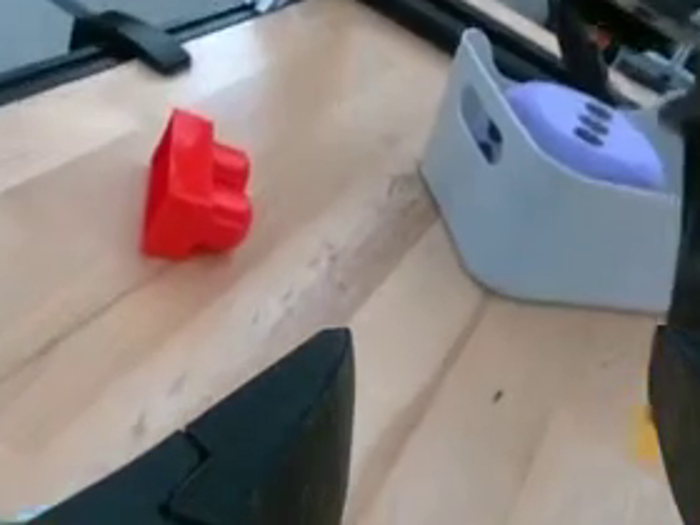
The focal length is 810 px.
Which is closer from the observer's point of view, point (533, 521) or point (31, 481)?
point (31, 481)

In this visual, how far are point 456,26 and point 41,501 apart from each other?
485 mm

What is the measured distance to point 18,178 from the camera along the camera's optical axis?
0.340 m

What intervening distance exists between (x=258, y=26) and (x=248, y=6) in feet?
0.089

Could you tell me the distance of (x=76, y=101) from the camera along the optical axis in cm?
39.4

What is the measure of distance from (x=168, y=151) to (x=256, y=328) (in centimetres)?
8.4

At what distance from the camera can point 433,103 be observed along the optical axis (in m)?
0.543

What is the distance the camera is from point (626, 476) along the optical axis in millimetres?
336

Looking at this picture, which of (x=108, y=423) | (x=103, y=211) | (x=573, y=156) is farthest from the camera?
(x=573, y=156)

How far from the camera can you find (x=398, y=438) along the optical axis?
309mm

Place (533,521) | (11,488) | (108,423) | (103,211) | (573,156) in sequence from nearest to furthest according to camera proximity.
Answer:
(11,488) → (108,423) → (533,521) → (103,211) → (573,156)

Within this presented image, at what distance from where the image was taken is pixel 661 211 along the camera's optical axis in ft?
1.188

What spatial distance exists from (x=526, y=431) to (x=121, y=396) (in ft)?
0.530

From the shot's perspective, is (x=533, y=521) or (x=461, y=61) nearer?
(x=533, y=521)

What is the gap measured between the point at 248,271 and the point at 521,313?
138 mm

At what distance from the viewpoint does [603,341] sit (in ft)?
1.332

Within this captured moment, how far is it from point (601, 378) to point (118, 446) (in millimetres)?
224

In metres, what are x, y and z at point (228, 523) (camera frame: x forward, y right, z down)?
(0.061, -0.009, 0.019)

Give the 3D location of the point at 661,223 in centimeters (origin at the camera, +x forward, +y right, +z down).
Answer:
(36.8, 14.7, -1.8)

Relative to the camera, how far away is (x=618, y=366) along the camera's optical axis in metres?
0.394

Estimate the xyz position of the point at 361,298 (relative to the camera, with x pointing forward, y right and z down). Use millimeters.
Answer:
(362, 6, 16)

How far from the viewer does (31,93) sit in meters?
0.387

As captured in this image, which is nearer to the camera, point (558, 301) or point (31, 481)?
point (31, 481)
